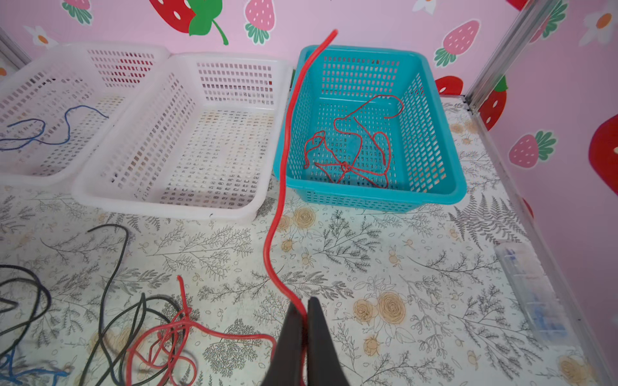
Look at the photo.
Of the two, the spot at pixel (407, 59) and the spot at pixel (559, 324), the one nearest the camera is the spot at pixel (559, 324).
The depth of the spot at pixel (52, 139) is 46.0 centimetres.
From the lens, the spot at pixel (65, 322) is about 30.1 centimetres away.
